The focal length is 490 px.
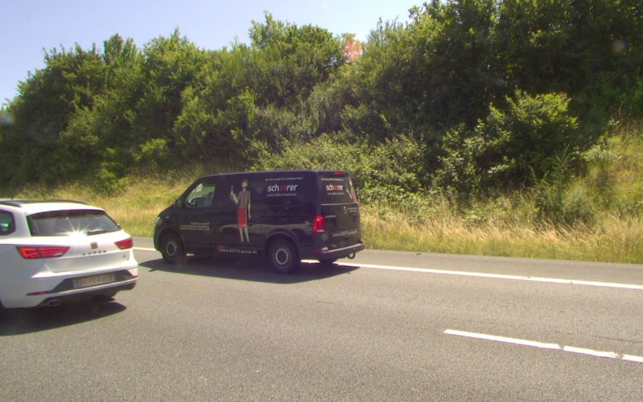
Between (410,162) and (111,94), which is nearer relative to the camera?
(410,162)

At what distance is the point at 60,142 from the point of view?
33907 millimetres

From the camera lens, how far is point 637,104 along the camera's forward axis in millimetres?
19432

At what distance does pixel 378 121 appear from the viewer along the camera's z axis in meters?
23.2

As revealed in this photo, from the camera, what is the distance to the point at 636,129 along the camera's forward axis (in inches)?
722

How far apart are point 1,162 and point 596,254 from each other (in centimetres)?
4119

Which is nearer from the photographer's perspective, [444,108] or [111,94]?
[444,108]

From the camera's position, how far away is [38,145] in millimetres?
35658

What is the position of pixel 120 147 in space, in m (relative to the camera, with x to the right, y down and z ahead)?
(-12.95, -3.31, 31.04)

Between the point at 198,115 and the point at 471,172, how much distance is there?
18020 millimetres

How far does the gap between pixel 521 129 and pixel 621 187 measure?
3989 millimetres

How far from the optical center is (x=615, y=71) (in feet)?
70.0

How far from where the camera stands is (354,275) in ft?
29.6

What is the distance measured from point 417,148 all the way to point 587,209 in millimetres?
6638

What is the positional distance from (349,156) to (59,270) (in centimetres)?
1535

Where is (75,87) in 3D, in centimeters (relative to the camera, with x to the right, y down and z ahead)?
(-1803, -802, 3509)

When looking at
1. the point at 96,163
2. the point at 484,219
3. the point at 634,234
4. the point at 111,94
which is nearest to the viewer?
the point at 634,234

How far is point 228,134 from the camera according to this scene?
28.1 metres

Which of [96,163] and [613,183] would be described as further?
[96,163]

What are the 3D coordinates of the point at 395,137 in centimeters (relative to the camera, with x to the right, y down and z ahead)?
(322, -263, 2120)

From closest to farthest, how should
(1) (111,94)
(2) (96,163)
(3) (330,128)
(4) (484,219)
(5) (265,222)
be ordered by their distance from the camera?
(5) (265,222) < (4) (484,219) < (3) (330,128) < (2) (96,163) < (1) (111,94)

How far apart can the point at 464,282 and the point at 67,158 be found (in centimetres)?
3205

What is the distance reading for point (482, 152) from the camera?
17690 millimetres
